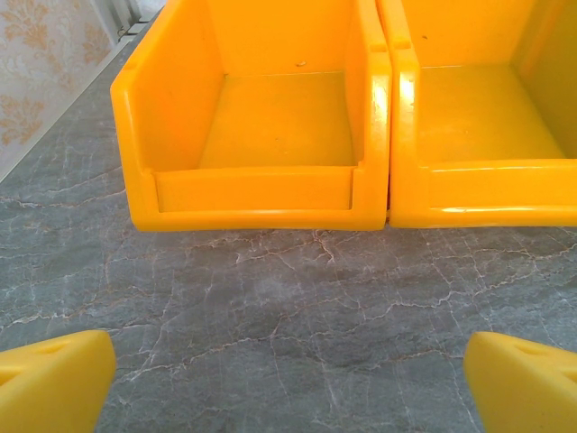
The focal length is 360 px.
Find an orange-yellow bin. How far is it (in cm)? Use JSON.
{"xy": [251, 103], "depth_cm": 26.5}
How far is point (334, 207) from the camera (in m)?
0.160
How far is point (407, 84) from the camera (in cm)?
14.3
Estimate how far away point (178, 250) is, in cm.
19.4
